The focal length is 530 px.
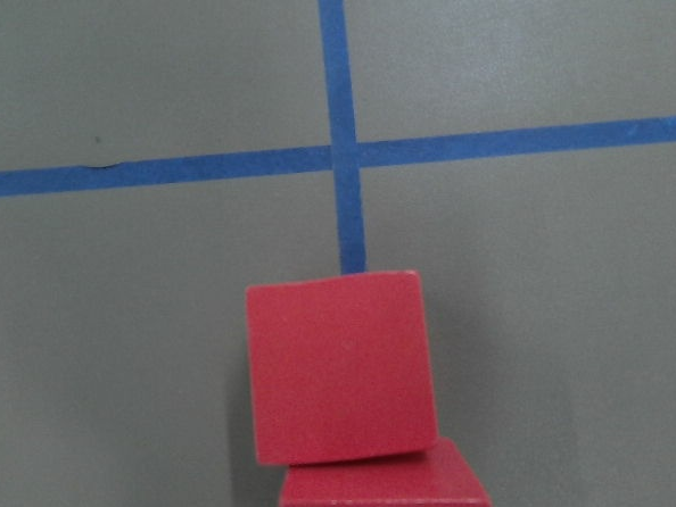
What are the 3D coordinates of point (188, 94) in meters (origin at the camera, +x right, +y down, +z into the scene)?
(-0.060, -0.063, 0.208)

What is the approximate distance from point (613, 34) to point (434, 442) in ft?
0.561

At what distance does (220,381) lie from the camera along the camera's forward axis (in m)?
0.196

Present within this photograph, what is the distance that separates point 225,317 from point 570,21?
0.581 feet

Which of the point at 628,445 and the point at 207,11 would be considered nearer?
the point at 628,445

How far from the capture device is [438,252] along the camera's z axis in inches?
7.82

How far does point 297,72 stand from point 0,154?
0.123m

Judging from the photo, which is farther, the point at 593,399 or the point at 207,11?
the point at 207,11

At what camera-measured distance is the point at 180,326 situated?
0.199m

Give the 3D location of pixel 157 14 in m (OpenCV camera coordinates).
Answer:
(-0.073, -0.097, 0.212)

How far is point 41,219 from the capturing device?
0.673 ft

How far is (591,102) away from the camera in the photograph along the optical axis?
0.203 meters

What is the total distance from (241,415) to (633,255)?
157mm

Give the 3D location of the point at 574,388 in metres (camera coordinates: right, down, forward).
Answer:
(0.086, 0.049, 0.192)

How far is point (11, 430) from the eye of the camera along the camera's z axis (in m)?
0.197

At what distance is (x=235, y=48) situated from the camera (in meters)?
0.210

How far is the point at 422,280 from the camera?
198 millimetres

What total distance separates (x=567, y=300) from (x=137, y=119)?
7.08 inches

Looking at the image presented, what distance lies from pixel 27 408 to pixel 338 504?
13.9 cm

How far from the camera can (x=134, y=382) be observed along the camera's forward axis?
0.197 meters
